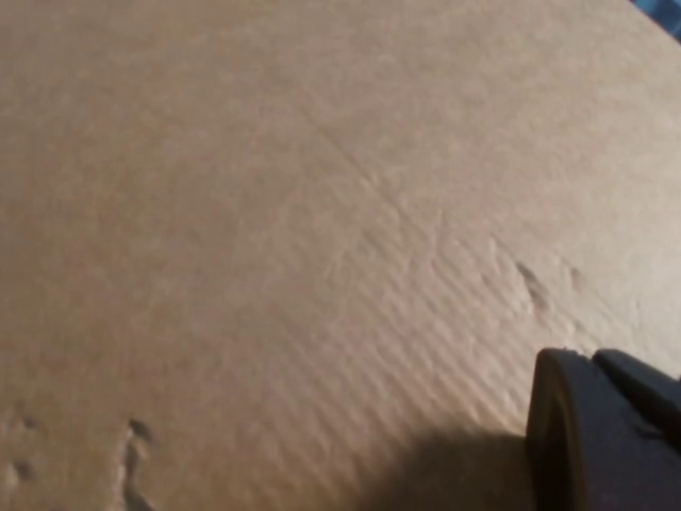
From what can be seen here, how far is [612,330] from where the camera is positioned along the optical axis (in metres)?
0.157

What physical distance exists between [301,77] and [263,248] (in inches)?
2.21

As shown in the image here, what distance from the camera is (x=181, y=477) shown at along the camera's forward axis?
107 mm

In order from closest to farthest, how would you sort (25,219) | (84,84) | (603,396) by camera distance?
(603,396), (25,219), (84,84)

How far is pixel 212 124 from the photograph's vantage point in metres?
0.151

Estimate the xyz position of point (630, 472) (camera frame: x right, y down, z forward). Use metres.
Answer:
(0.035, 0.024, 0.076)

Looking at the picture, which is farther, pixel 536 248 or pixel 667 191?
pixel 667 191

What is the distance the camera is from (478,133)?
0.179 meters

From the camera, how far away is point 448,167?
16.8 cm

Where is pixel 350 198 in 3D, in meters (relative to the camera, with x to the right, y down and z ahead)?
(0.004, -0.016, 0.152)

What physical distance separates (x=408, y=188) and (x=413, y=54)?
0.168ft

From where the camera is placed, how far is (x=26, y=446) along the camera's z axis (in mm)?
103

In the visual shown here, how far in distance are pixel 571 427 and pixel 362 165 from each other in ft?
0.291

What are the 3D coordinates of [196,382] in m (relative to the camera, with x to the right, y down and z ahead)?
(-0.025, 0.021, 0.117)

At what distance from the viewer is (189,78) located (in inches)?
6.13

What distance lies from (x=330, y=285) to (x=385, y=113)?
5.8 cm

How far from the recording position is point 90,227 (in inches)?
4.97

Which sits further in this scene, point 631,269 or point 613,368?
point 631,269

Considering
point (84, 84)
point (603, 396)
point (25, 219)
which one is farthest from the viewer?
point (84, 84)

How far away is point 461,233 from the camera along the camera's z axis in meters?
0.157

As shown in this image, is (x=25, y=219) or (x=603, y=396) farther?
(x=25, y=219)

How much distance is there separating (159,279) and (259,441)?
3.7cm

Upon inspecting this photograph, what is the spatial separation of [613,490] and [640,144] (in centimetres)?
15.6
